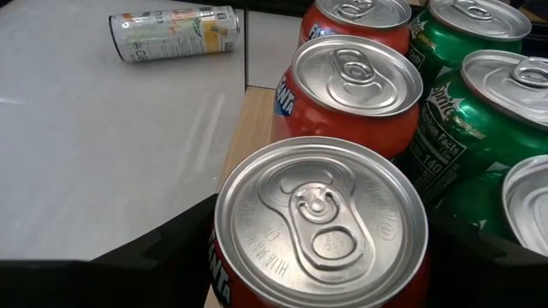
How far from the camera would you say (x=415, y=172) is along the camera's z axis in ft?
0.473

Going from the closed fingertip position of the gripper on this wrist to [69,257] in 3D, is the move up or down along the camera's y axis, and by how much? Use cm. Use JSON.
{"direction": "down", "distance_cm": 6.3}

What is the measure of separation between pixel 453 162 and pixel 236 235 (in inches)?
4.22

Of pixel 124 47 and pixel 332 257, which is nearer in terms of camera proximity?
pixel 332 257

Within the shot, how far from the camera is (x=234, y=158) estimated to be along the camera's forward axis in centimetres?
23.8

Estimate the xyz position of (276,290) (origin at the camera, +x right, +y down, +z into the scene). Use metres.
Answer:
(0.000, 0.030, 0.062)

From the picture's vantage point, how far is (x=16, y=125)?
30.1 centimetres

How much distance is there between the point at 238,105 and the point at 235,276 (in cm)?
29.5

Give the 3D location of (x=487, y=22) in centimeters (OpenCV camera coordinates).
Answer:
(11.8, -7.5, 15.3)

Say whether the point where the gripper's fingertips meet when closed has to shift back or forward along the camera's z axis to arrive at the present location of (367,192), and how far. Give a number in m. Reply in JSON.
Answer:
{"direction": "back", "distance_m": 0.030}

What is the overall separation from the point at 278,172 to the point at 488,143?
0.091 metres

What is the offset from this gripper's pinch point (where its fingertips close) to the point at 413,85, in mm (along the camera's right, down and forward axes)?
(47, -49, 5)

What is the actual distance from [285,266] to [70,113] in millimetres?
355

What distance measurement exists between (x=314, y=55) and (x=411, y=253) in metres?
0.091

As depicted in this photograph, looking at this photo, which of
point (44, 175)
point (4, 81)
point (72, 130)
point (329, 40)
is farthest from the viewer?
point (4, 81)

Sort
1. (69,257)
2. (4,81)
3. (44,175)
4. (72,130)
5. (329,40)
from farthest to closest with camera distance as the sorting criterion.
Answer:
(4,81) → (72,130) → (44,175) → (69,257) → (329,40)

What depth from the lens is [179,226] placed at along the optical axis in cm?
7.6

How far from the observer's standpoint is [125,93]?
0.342m

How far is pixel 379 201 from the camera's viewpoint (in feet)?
0.258

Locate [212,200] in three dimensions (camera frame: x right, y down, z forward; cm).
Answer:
(-2.2, 1.5, 9.7)

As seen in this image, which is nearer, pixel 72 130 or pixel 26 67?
pixel 72 130

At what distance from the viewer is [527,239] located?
0.082 m

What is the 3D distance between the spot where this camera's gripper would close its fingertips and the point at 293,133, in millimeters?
30

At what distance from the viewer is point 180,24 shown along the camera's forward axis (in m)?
0.349

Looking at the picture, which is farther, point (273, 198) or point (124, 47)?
point (124, 47)

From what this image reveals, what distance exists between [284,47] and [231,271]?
412mm

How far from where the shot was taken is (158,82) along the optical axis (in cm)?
35.9
